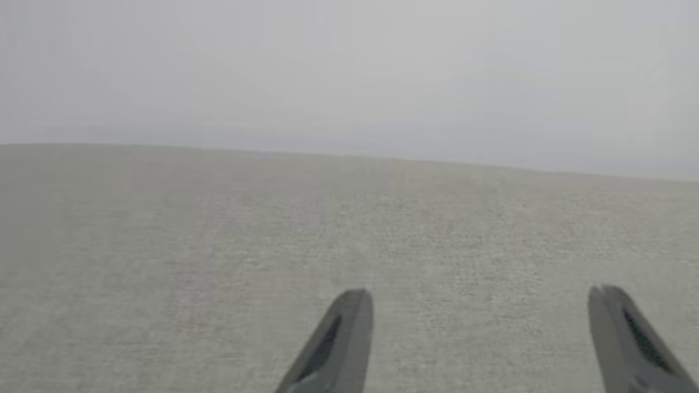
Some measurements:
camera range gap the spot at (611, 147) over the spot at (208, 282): 27.3 cm.
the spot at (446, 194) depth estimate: 33.7 cm.
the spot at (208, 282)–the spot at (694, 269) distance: 25.1 cm.
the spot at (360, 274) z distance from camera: 27.1 cm.
